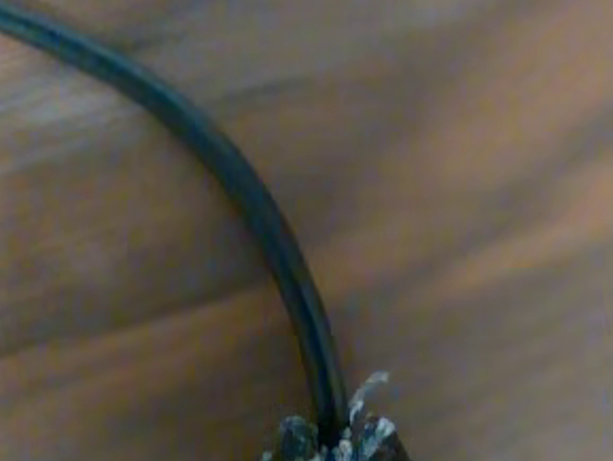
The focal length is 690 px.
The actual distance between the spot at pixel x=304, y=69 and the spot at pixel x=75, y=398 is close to 2.2 inches.
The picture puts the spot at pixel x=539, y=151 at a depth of 4.1 inches.
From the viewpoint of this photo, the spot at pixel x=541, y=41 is 4.1 inches away.
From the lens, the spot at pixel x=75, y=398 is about 3.8 inches away.
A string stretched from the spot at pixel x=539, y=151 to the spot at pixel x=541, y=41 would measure 0.7 inches.
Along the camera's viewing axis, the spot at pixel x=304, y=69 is 4.0 inches out.
